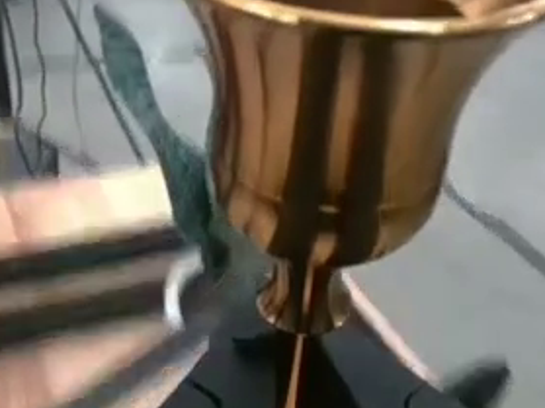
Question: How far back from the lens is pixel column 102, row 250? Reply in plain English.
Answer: Roughly 468 mm from the viewpoint.

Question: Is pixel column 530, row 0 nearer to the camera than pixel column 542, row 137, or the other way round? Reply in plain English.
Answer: Pixel column 530, row 0 is in front.

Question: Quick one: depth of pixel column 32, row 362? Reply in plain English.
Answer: Approximately 392 mm.

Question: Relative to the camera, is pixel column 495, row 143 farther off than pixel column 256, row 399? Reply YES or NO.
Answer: YES

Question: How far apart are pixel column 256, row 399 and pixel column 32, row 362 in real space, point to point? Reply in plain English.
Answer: I'd say 364 mm.

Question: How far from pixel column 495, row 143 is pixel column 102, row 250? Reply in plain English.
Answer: Around 2489 mm.

